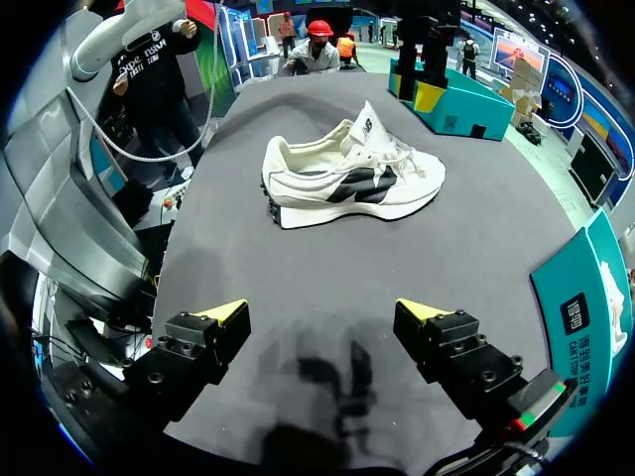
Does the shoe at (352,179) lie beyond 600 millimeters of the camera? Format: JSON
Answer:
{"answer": false}
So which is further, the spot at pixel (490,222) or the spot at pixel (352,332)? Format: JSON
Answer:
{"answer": "spot at pixel (490,222)"}
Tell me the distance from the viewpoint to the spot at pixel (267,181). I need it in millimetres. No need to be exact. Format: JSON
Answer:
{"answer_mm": 259}
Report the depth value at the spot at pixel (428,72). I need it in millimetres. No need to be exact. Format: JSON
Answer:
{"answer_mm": 151}
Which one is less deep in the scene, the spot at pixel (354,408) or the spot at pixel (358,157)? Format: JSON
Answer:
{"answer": "spot at pixel (354,408)"}
